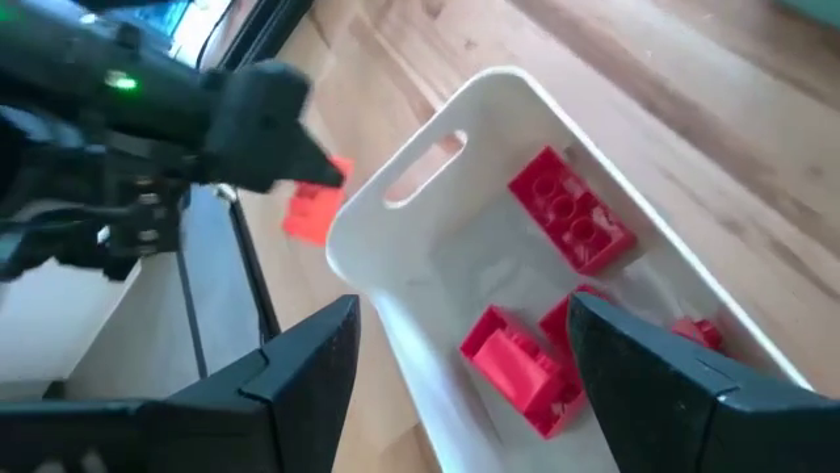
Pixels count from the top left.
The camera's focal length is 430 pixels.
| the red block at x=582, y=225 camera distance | 211 millimeters. |
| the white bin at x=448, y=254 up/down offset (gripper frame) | Down 53 millimeters. |
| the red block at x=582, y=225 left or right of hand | Right. |
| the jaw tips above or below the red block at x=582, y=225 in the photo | Below. |
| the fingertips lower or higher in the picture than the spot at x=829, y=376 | Higher. |
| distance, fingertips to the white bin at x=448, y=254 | 172 millimeters. |
